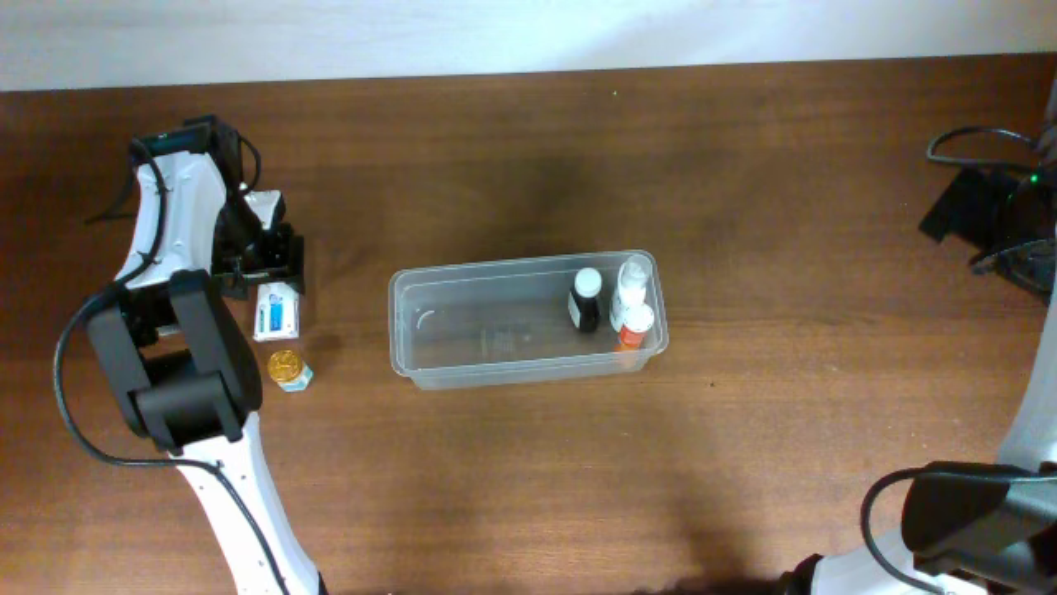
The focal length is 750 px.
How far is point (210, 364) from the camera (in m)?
0.571
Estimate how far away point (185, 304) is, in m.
0.554
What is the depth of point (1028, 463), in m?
0.425
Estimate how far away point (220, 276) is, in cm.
85.0
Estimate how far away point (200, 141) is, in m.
0.700
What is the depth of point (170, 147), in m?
0.697
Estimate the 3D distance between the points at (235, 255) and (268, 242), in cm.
4.5
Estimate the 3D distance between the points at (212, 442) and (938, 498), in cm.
52.5
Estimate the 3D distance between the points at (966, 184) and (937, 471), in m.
0.291
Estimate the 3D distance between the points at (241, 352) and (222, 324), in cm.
3.9
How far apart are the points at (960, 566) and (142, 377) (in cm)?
58.1
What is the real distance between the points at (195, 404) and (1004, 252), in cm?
65.5
